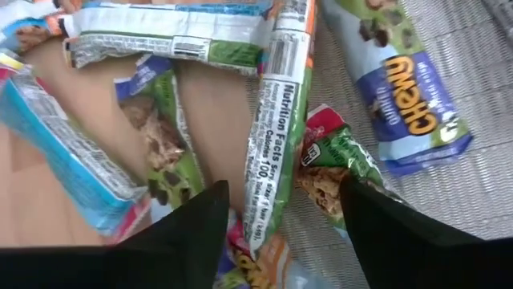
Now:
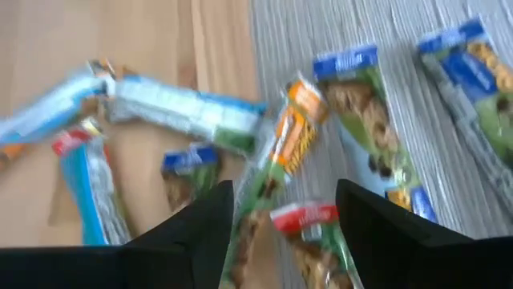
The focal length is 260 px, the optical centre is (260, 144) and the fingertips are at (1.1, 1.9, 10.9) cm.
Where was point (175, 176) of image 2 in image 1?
[131, 97]
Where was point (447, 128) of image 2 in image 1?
out of view
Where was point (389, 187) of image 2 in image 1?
[387, 58]
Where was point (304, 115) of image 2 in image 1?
out of view
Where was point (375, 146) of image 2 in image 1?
[366, 7]
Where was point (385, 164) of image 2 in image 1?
[379, 27]
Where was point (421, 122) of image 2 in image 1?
out of view
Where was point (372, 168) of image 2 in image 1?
[364, 36]
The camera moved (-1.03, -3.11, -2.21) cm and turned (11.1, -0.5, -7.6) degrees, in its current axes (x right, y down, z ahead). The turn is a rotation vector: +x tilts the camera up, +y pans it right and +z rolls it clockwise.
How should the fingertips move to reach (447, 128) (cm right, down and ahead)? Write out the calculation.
Same point in image 1: out of view, so can't triangulate
Depth ~ 15.2 cm
Right of the camera ~ 11.1 cm
Down from the camera ~ -1.0 cm
From the fingertips = (right, down, depth) - fingertips = (11.1, -1.0, 15.2) - (1.1, 1.9, 10.9) = (10.0, -2.9, 4.3) cm
Would closing now pinch that exact spot? no
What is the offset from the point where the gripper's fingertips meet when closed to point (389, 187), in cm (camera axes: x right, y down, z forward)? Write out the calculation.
Same point in image 1: (387, 58)
Lens distortion: small
Corrected for the turn = (387, 58) rotated by (-11.1, 0.5, 7.6) degrees = (392, 128)
Shift in y = 128 - 187 = -59 px
Pixels from centre = 128 - 144 = -16 px
Depth = (focal length * move down - pixels from centre * move ahead) / shift = (260 * (-3.11) - (-16) * (-2.21)) / (-59) = (-808.6 - 35.36) / (-59) = -843.96 / (-59) = 14.3 cm
Right of the camera = (x - centre x) * depth / focal length = (389 - 260) * 14.3 / 260 = 7.1 cm
Down from the camera = (y - centre y) * depth / focal length = (187 - 144) * 14.3 / 260 = 2.4 cm
From the fingertips = (right, down, depth) - fingertips = (7.1, 2.4, 14.3) - (1.1, 1.9, 10.9) = (6.0, 0.5, 3.4) cm
Would closing now pinch that exact spot? no
